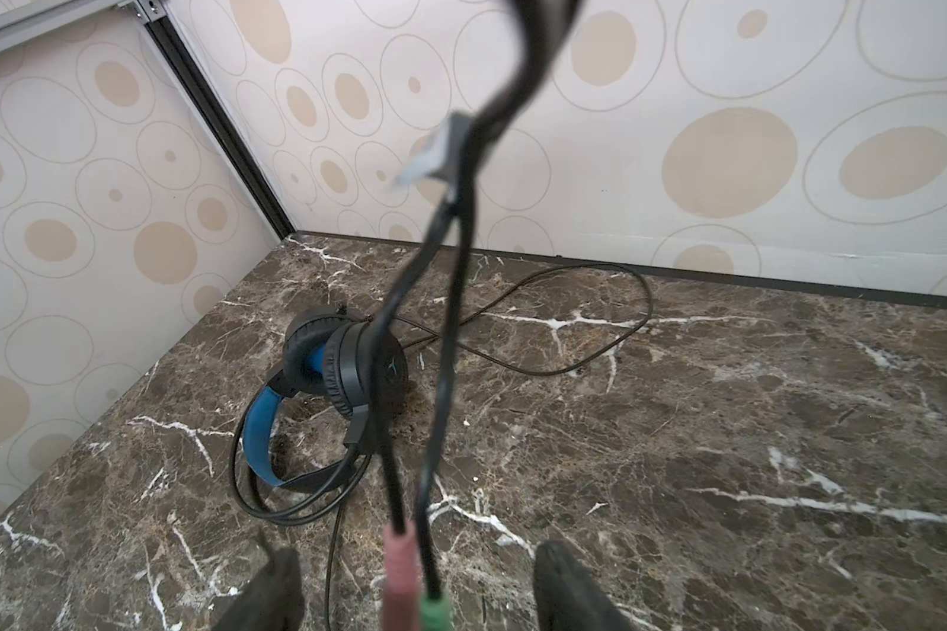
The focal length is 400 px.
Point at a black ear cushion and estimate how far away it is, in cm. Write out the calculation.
Position in the image: (332, 371)
Opposite edges: (336, 408), (340, 328)
Span in pixels = sqrt((340 - 336)^2 + (408 - 328)^2) = 80 px
Real span ≈ 7.6 cm
Distance = focal length * real span / span in pixels = 400 * 7.6 / 80 = 38.0 cm
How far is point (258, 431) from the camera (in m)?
0.456
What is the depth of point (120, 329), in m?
0.690
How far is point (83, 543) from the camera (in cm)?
47.6
